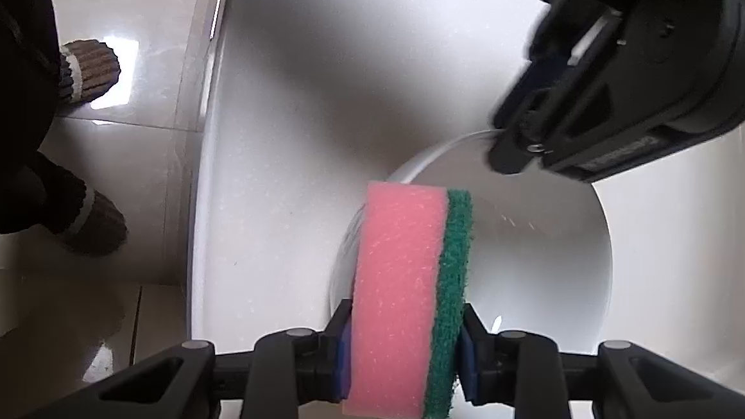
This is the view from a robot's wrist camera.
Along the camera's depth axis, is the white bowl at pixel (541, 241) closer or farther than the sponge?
farther
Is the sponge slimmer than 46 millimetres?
yes
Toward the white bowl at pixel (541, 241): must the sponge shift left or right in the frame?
right
